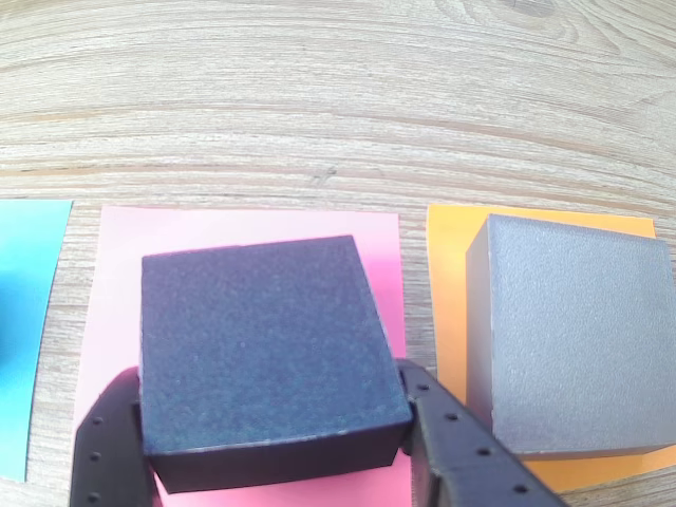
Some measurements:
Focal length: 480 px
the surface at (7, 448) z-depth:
5.9 in
